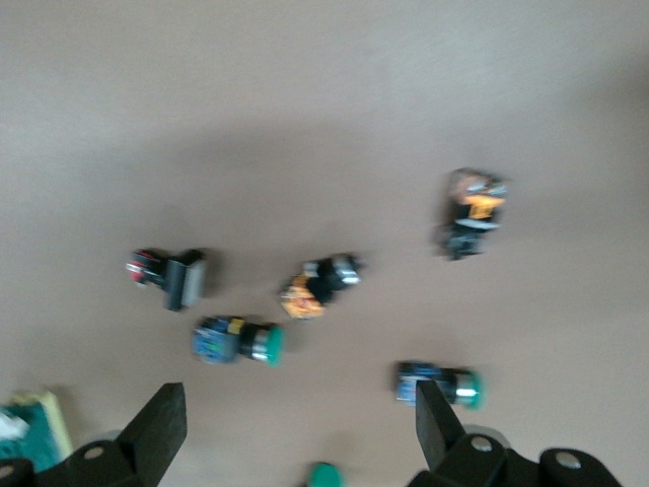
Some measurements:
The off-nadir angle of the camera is 19°.
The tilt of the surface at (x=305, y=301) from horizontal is 9°.
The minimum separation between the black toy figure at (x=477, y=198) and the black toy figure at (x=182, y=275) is 209 millimetres.
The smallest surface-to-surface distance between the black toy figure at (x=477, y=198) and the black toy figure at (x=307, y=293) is 73 millimetres.
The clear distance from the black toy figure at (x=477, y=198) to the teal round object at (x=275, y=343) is 168 millimetres.
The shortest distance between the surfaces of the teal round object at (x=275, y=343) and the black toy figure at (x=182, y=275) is 71 millimetres.
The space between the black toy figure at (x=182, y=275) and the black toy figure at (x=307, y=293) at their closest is 71 millimetres.
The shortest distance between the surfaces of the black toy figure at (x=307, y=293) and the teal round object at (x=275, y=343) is 26 millimetres.
